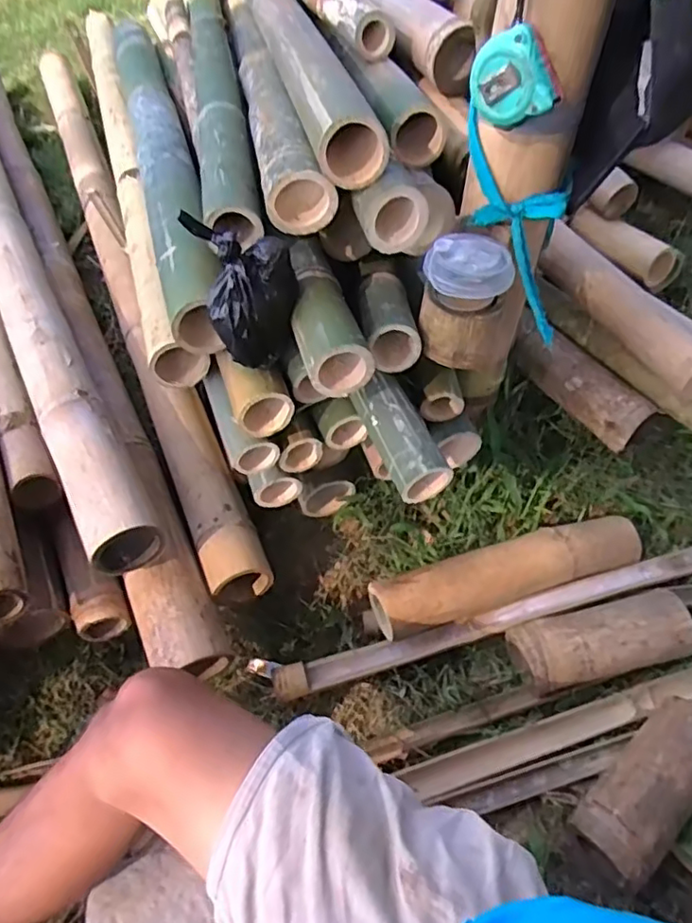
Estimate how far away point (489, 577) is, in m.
0.784
